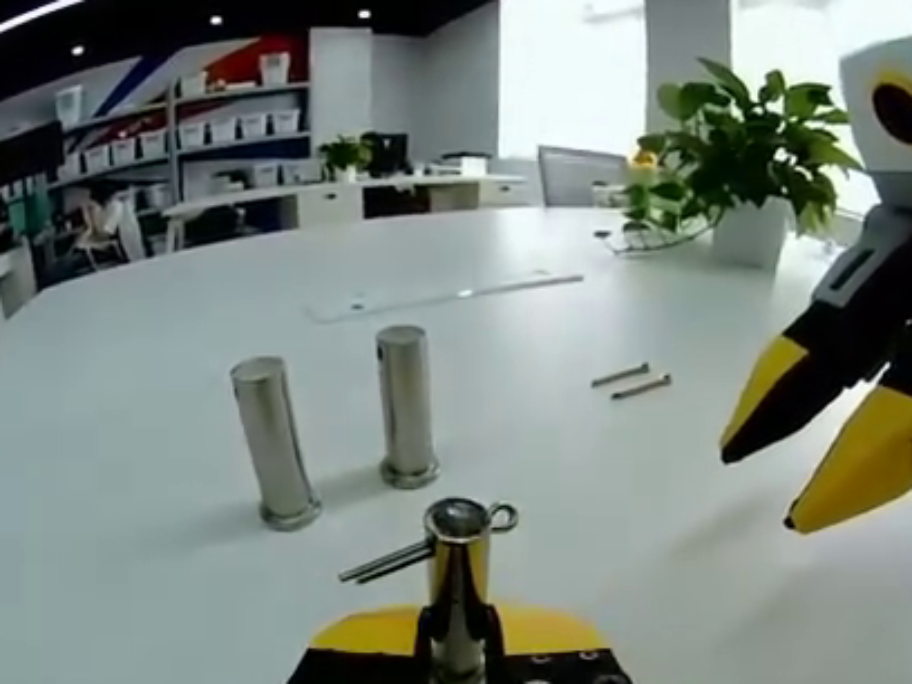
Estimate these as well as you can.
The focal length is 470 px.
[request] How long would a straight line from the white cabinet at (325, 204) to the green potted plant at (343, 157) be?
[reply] 66.3 centimetres
